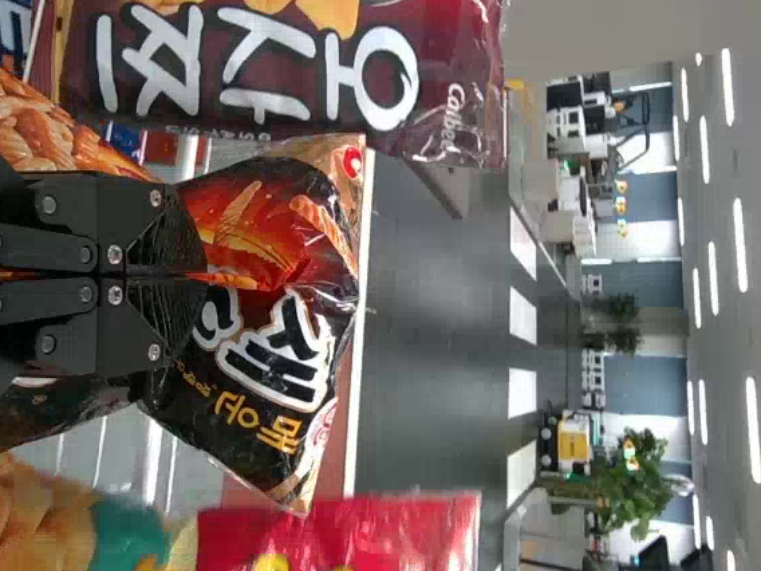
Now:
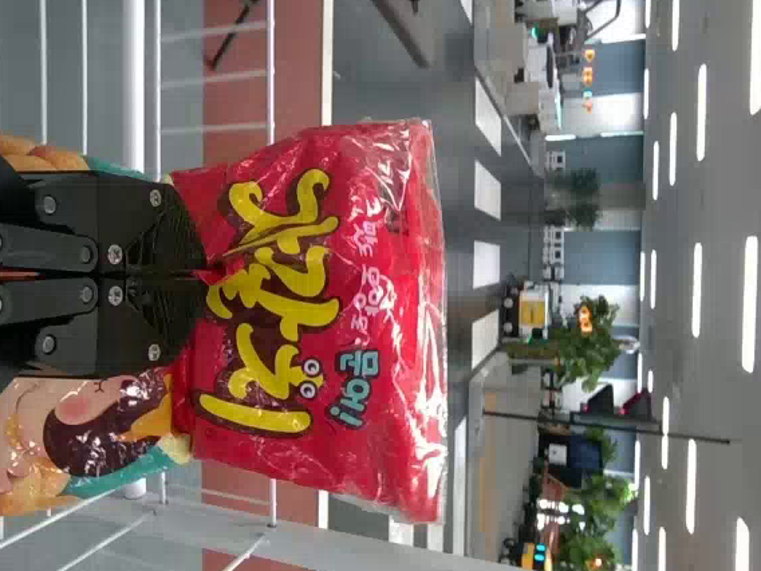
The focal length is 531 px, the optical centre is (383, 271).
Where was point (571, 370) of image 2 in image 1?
[618, 513]
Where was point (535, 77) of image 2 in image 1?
[568, 205]
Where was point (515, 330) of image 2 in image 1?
[554, 464]
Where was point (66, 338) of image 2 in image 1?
on the gripper
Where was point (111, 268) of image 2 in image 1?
on the gripper
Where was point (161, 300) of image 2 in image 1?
on the gripper
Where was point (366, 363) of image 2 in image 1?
out of view
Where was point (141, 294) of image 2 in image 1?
on the gripper
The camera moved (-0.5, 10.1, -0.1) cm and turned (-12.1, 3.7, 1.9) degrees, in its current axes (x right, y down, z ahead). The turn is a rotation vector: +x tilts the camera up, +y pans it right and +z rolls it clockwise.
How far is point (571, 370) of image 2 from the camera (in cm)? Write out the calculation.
In image 1: (618, 513)
Lens distortion: small
Without the rotation = (618, 513) rotated by (12.1, -3.7, -1.9) degrees = (569, 377)
Shift in y = 377 - 370 = 7 px, too small to triangulate
Depth: about 609.2 cm
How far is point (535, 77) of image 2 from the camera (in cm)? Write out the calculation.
In image 1: (568, 205)
Lens distortion: small
Without the rotation = (568, 205) rotated by (12.1, -3.7, -1.9) degrees = (534, 83)
Shift in y = 83 - 77 = 6 px, too small to triangulate
Depth: about 609.7 cm
